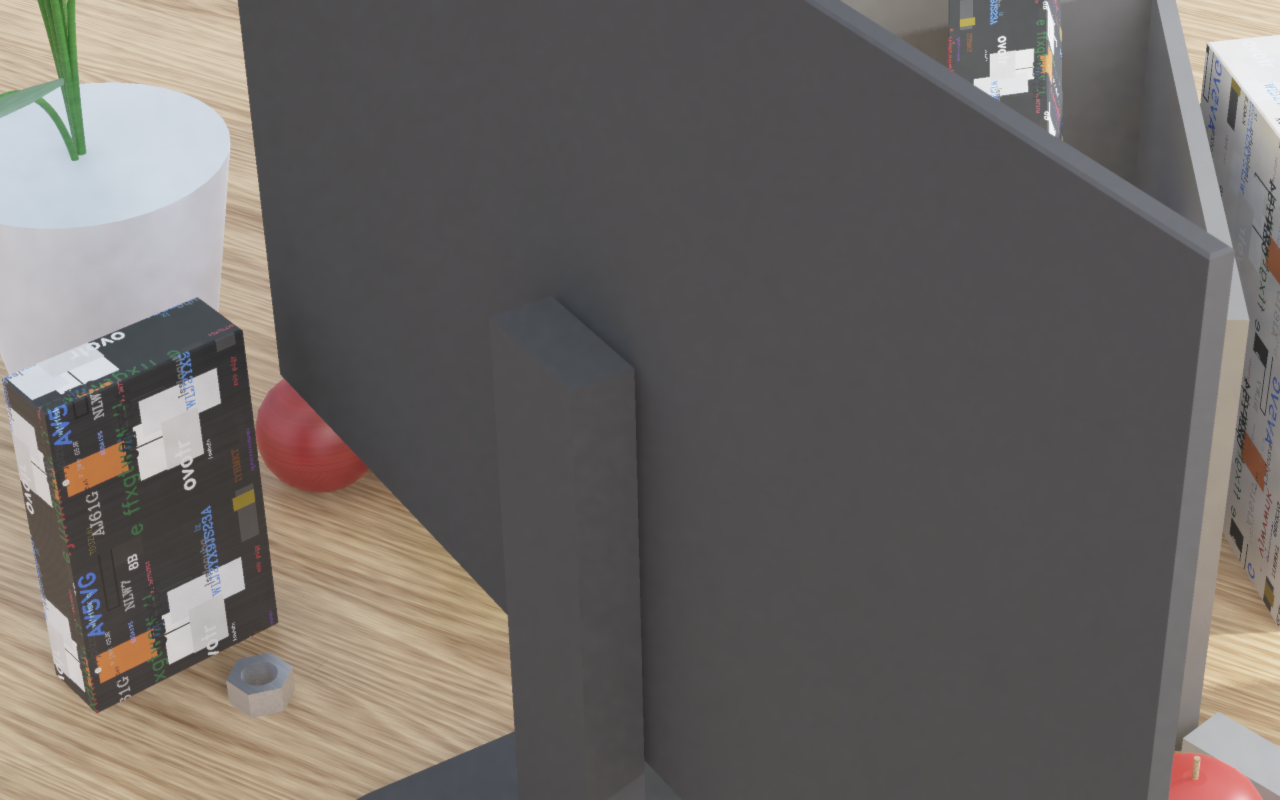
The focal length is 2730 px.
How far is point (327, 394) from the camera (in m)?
1.197
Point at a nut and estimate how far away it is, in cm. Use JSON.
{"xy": [260, 685], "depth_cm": 119.9}
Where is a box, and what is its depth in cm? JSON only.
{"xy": [144, 500], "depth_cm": 116.9}
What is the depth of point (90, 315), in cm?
133.2
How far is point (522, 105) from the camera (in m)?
0.933
